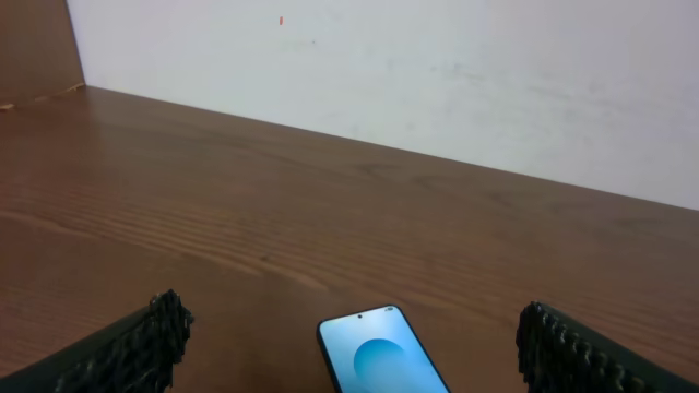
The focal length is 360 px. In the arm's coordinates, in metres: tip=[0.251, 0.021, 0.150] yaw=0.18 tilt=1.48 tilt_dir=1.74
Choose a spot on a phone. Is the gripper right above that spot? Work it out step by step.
Phone: at (381, 352)
Going straight down, the gripper lands: below the picture
Offset right in the picture ≈ 0.049 m
Offset up in the picture ≈ 0.102 m
Picture right, in the arm's axes = (cos(yaw), sin(yaw)) = (cos(0.18), sin(0.18)) = (0.984, 0.179)
Picture up, in the arm's axes = (-sin(yaw), cos(yaw)) = (-0.179, 0.984)
Move = offset right × picture right + offset up × picture up = 0.049 × (0.984, 0.179) + 0.102 × (-0.179, 0.984) = (0.030, 0.109) m
New position = tip + move = (0.251, 0.021) + (0.030, 0.109) = (0.281, 0.130) m
Distance to move = √(0.030² + 0.109²) = 0.113 m
Lined up (within 0.02 m)? 0.113 ≥ 0.02, so no
